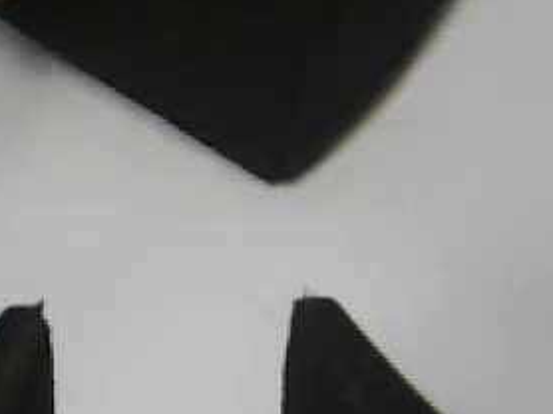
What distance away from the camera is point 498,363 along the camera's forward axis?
387mm

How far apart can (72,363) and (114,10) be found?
5.55 inches

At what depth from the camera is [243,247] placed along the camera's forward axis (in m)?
0.408

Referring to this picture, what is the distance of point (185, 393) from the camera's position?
38.3 cm

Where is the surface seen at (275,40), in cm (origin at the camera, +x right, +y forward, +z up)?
(0.0, 36.1, 6.1)

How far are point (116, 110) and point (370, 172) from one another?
11.6cm

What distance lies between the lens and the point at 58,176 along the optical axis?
1.387 ft

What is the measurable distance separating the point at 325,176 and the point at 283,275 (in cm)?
4.8

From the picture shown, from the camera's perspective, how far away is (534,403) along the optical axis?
38.0 cm

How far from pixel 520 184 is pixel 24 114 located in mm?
217

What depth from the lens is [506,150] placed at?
16.62 inches

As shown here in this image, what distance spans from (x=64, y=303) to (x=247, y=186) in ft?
0.302

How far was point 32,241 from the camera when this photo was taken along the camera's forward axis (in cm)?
41.0

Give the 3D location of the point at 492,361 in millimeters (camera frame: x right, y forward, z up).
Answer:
(82, 387, -59)

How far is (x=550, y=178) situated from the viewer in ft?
1.368

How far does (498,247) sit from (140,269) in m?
0.146

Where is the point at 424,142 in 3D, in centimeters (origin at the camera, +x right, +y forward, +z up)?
(6.3, 42.5, 2.8)

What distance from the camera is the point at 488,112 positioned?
43.0 cm
